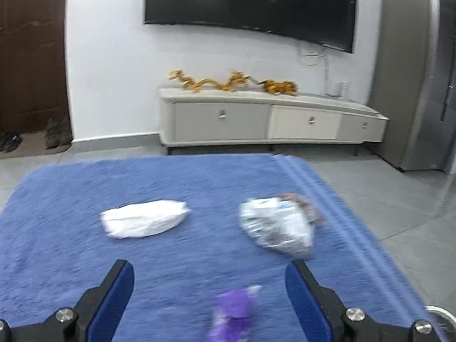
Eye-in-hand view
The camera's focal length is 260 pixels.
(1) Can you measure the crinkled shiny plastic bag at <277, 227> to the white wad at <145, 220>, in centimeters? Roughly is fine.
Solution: Around 16 centimeters.
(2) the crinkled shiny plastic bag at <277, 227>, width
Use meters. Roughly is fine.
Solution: 0.06 meters wide.
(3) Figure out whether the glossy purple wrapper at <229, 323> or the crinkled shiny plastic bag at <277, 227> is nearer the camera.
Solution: The glossy purple wrapper is closest.
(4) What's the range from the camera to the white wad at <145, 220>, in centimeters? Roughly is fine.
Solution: I'd say 32 centimeters.
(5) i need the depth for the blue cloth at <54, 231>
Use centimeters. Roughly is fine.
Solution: It's 31 centimeters away.
